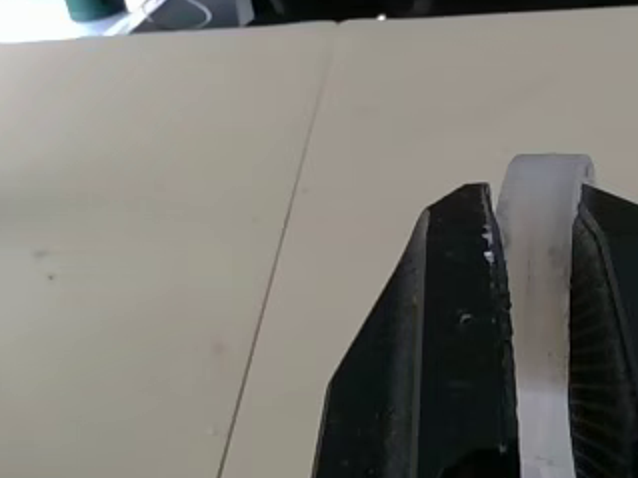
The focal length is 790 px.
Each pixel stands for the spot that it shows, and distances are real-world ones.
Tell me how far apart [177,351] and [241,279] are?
5.2 cm

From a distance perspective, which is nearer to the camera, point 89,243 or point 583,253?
point 583,253

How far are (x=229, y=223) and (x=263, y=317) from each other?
0.081 m

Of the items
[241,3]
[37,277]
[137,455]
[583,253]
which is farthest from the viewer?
[241,3]

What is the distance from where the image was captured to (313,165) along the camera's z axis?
1.624ft

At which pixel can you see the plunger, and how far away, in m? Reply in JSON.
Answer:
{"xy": [543, 329], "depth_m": 0.093}

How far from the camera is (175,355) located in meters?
0.386

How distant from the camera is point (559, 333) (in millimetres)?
93

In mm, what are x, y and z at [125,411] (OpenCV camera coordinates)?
(-81, 73, 364)

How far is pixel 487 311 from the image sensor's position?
0.230 ft

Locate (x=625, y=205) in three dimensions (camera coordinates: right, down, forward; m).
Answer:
(0.035, -0.004, 0.086)

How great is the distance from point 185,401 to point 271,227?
0.394 ft

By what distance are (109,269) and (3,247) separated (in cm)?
7.1

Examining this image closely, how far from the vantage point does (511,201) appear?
0.094m

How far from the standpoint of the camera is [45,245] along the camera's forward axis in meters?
0.467

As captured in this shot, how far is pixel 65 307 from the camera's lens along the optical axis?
42.3 cm

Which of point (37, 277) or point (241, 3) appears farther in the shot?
point (241, 3)

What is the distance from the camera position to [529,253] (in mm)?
91
